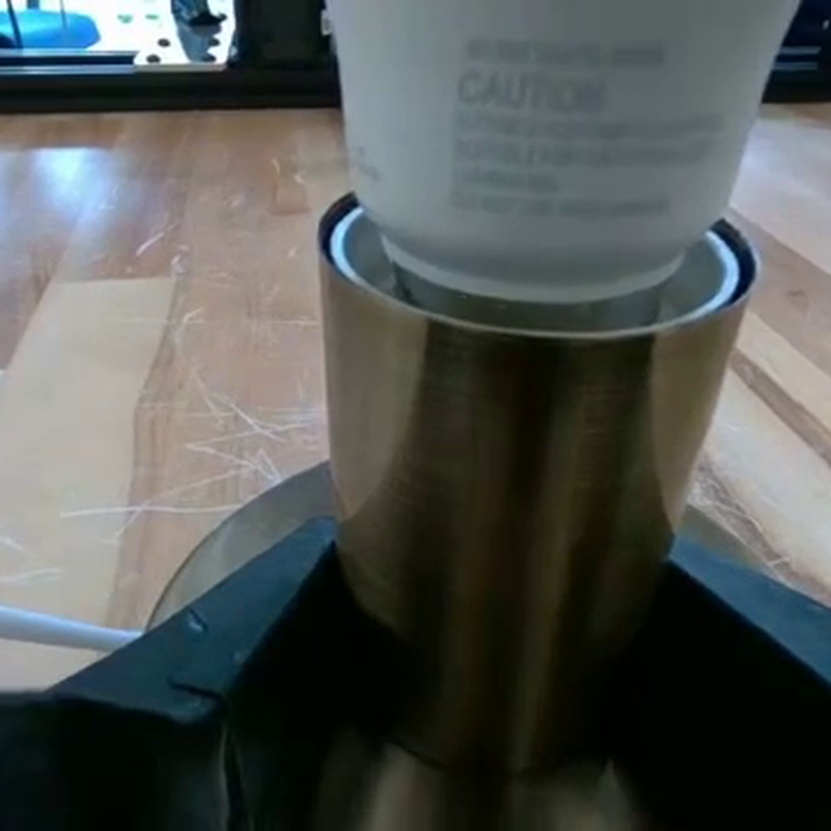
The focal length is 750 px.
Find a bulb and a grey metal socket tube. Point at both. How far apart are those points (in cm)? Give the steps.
Bulb: at (555, 114), depth ≈ 5.1 cm
Grey metal socket tube: at (522, 414), depth ≈ 6.3 cm
Gap across the image ≈ 2.0 cm
Depth gap = 6.3 - 5.1 = 1.2 cm
Distance = √(gap across the image² + depth gap²) = √(2.0² + 1.2²) = 2.3 cm
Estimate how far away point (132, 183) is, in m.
0.33
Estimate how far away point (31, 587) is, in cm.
13.7
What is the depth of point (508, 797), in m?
0.10
